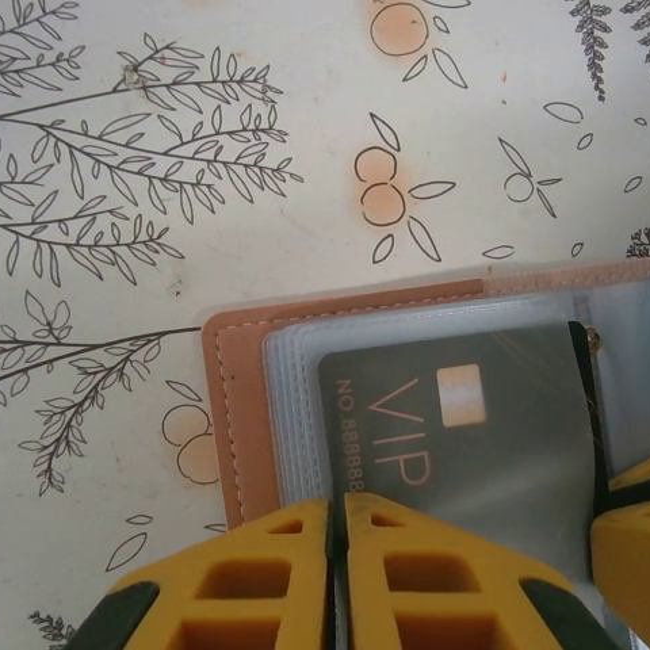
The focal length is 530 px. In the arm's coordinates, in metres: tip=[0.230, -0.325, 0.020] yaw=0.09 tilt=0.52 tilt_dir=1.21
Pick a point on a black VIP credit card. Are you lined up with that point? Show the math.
Black VIP credit card: pixel (434, 420)
Spot straight below the gripper: (321, 501)
Offset right in the picture ≈ 0.022 m
Offset up in the picture ≈ 0.016 m
Picture right, in the arm's axes = (cos(yaw), sin(yaw)) = (cos(0.09), sin(0.09)) = (0.996, 0.090)
Picture up, in the arm's axes = (-sin(yaw), cos(yaw)) = (-0.090, 0.996)
Move = offset right × picture right + offset up × picture up = 0.022 × (0.996, 0.090) + 0.016 × (-0.090, 0.996) = (0.020, 0.018) m
New position = tip + move = (0.230, -0.325) + (0.020, 0.018) = (0.250, -0.307) m
Distance to move = √(0.020² + 0.018²) = 0.027 m
Lined up (within 0.02 m)? 0.027 ≥ 0.02, so no
